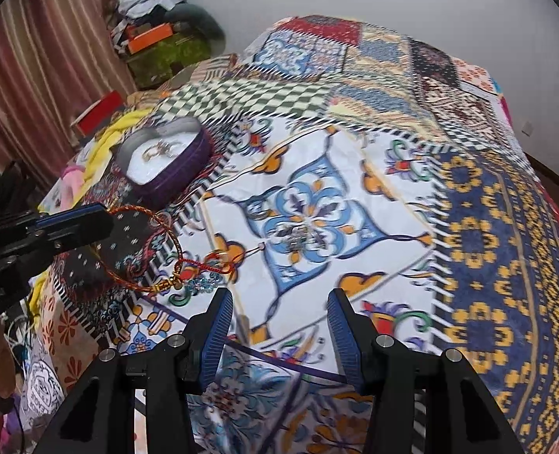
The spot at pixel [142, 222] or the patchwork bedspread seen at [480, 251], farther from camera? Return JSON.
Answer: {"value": "spot at pixel [142, 222]"}
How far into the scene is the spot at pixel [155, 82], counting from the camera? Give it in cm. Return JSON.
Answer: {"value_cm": 127.8}
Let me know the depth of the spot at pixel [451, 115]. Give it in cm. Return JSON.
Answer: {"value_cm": 35.7}
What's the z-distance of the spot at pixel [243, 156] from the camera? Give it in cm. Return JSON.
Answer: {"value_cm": 22.5}
